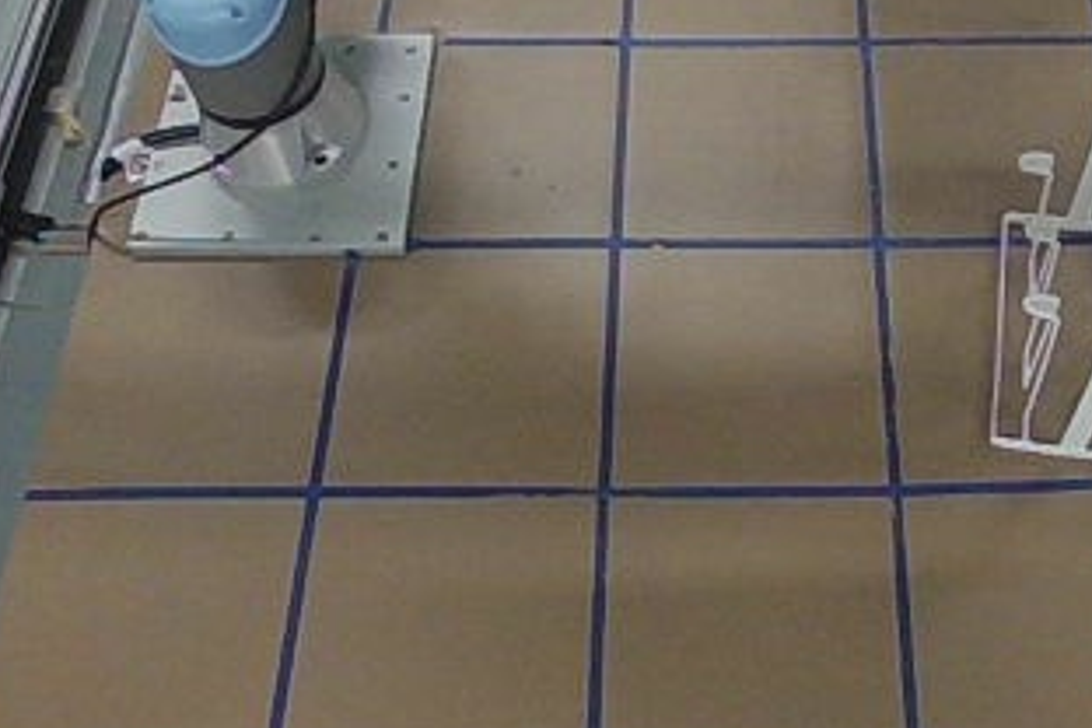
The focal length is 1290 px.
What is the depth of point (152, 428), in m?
1.09
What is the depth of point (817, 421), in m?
1.09
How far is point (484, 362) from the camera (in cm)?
112.1
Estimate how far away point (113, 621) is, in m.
1.01
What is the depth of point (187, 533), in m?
1.05
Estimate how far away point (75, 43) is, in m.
2.33
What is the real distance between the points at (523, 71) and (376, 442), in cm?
40.8
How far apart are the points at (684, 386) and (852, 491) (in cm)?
17.1
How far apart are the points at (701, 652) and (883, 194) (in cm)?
45.6
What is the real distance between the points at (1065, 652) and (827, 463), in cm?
23.7
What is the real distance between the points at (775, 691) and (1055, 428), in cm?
32.0
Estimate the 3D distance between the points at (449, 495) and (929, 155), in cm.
53.7
